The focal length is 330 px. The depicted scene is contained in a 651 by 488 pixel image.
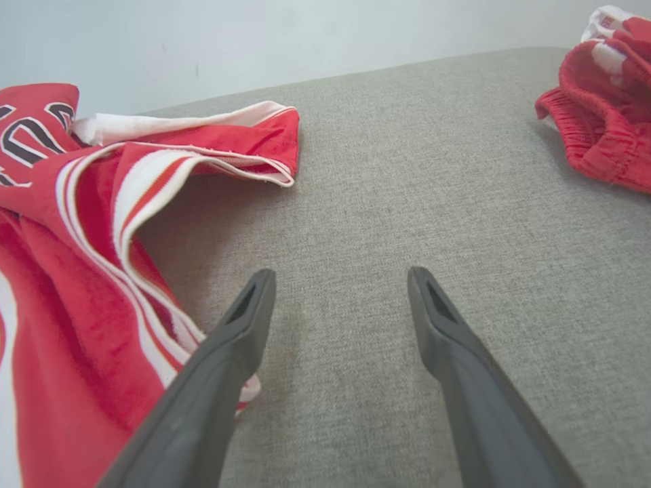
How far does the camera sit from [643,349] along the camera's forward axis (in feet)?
0.326

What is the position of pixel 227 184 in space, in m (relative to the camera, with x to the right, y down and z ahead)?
(-0.056, -0.034, 0.200)

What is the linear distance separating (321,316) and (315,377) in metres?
0.024

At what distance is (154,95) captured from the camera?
53.5 cm

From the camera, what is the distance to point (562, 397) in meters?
0.095

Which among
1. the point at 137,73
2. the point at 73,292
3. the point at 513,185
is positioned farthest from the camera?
the point at 137,73

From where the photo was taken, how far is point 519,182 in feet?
0.545

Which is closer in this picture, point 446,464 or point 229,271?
point 446,464

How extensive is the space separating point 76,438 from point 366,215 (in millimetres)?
139

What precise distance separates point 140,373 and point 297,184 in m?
0.120

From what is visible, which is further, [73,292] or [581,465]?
[73,292]

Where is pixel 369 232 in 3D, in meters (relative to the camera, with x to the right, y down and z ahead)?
(0.021, -0.006, 0.156)

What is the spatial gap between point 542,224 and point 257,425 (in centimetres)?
14.5

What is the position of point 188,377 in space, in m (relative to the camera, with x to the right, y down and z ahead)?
(-0.029, 0.028, 0.070)

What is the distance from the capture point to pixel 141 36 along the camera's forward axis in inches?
19.26

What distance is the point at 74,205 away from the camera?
0.427 ft

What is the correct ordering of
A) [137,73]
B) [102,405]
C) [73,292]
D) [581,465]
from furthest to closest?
[137,73] → [73,292] → [102,405] → [581,465]

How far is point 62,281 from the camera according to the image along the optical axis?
134mm

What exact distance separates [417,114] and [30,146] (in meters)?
0.228

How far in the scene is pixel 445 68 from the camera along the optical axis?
1.047ft

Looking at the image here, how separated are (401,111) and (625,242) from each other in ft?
0.546

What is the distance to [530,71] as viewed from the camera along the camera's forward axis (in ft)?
0.940

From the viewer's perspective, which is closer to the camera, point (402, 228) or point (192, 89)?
point (402, 228)
